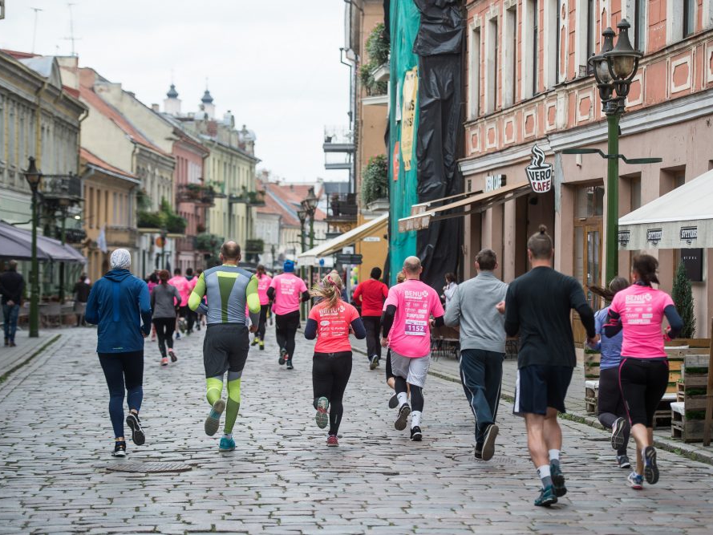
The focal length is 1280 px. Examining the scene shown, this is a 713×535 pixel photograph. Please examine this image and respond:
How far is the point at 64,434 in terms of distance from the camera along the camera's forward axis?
1280cm

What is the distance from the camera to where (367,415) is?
14695 mm

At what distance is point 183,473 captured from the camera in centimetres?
1016

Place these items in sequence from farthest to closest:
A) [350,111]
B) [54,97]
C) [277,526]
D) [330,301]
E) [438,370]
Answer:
1. [350,111]
2. [54,97]
3. [438,370]
4. [330,301]
5. [277,526]

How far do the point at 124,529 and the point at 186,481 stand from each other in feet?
6.36

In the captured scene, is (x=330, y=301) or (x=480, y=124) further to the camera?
(x=480, y=124)

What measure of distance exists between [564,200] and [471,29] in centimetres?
824

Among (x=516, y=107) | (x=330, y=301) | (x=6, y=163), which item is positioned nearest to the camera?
(x=330, y=301)

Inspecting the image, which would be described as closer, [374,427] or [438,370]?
[374,427]

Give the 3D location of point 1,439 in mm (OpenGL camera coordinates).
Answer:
(-3416, -1658, -12327)

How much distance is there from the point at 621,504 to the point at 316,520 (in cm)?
220

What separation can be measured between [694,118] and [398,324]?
288 inches

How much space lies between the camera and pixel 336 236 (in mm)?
64625

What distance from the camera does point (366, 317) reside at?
22.9 m

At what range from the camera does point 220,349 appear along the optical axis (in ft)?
38.1

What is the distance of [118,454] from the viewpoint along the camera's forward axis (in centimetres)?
1107

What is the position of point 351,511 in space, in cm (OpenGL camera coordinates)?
(-3, -161, -848)

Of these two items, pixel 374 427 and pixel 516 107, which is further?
pixel 516 107

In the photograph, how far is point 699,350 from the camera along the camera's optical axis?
1333cm

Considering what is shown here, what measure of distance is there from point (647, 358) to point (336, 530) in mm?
3029

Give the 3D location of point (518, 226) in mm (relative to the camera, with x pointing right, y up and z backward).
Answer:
(3611, 912, -28579)

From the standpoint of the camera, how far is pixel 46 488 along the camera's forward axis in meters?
9.41

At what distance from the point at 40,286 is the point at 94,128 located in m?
29.1
